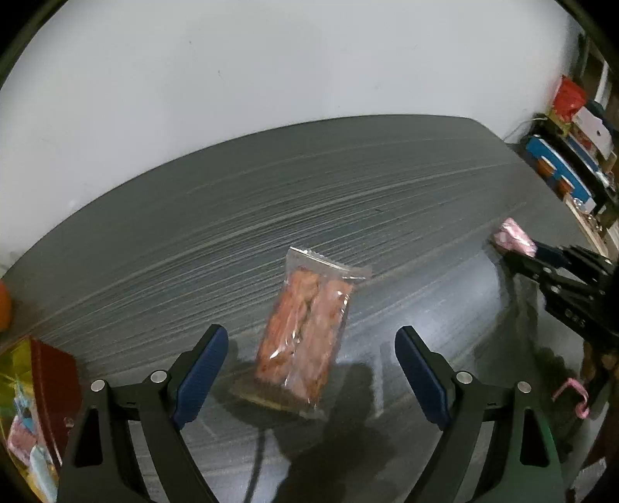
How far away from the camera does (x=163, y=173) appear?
214 mm

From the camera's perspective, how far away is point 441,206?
0.189 m

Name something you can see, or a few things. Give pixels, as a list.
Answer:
- red box (50, 372)

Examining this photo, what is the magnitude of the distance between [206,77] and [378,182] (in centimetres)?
20.8

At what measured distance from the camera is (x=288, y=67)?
0.657ft

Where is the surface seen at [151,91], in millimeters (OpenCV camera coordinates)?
(-162, -173, 154)

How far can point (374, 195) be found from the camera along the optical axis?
0.192 metres

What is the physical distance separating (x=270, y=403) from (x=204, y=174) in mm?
209

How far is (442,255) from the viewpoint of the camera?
0.529ft

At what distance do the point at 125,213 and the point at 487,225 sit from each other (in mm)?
359

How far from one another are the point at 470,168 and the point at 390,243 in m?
0.182

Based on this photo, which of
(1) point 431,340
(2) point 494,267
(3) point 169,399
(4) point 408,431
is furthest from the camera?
(2) point 494,267

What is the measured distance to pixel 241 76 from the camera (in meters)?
0.189

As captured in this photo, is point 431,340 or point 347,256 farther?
point 347,256

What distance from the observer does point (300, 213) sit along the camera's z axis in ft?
0.590

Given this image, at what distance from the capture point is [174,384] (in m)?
0.064

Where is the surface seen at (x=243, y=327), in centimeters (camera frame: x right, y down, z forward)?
(-4.0, 3.9, 13.5)
